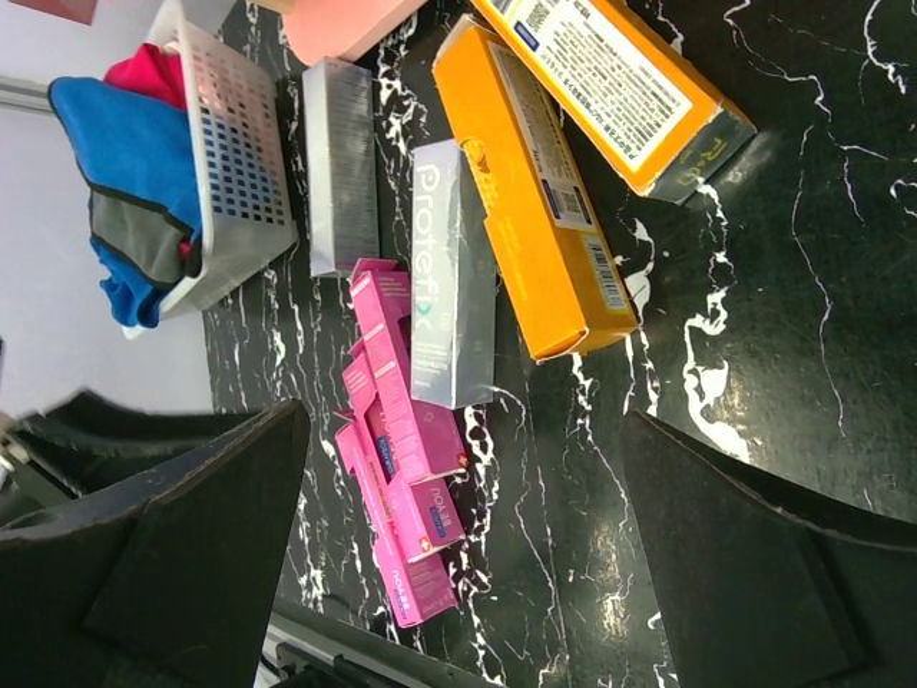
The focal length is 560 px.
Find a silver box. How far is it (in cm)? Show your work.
Location: (335, 86)
Endpoints: (336, 58), (345, 275)
Span in the image = √((345 - 336)² + (275 - 58)²) = 217 px
Physical span ≈ 17.1 cm
Depth = focal length · physical span / span in the image = 560 · 17.1 / 217 = 44.1 cm
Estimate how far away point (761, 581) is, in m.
0.077
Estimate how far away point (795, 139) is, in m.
0.240
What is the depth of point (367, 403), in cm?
44.2
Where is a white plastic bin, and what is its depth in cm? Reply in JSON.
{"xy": [250, 228], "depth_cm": 51.9}
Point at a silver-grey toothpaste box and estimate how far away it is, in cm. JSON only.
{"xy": [453, 265], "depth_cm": 35.1}
